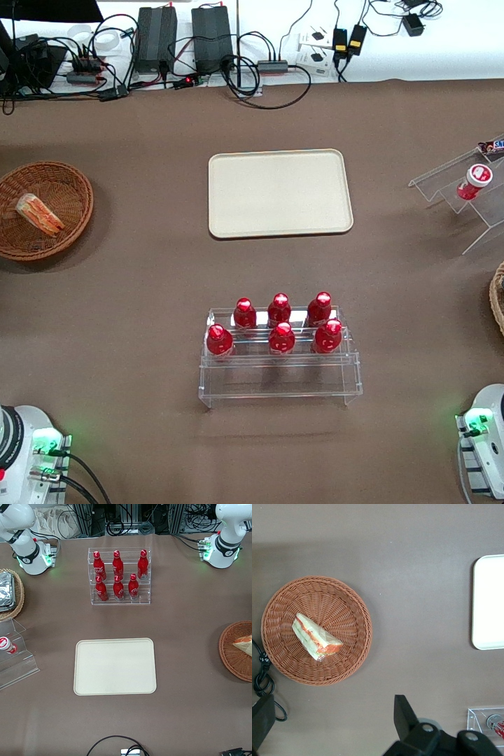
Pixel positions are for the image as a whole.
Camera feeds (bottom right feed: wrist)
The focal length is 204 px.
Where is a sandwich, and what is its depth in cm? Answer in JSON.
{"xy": [316, 637], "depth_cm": 48.3}
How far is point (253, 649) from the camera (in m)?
0.597
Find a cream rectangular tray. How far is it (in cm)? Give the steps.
Position in the image: (496, 601)
Edge pixels: (494, 555), (494, 649)
Size in the image = 649 - 555 = 94 px
Physical size ≈ 26.6 cm
Depth = focal length × physical size / size in the image = 204 × 26.6 / 94 = 57.7 cm
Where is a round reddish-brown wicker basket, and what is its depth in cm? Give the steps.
Position in the image: (282, 656)
Edge pixels: (261, 631), (371, 631)
Size in the image = 371 - 261 = 110 px
Physical size ≈ 29.0 cm
Depth = focal length × physical size / size in the image = 204 × 29.0 / 110 = 53.8 cm
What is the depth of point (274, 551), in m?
0.553
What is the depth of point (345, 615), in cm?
56.4
